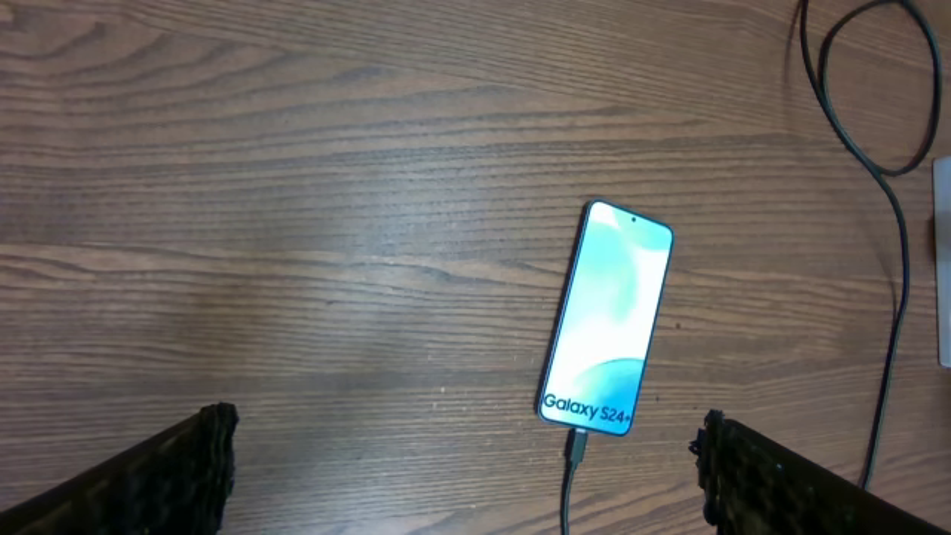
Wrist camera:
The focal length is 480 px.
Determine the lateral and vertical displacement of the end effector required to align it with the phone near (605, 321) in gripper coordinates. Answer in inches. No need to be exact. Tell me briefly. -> Move the gripper 4 in right and 4 in down.
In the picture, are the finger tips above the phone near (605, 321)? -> No.
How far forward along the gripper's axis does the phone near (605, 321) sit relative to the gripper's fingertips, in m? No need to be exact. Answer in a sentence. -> Depth-wise, along the approach, the phone near (605, 321) lies in front of the fingers by 0.22 m.
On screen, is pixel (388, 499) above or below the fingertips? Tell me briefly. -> In the camera image, pixel (388, 499) is below the fingertips.
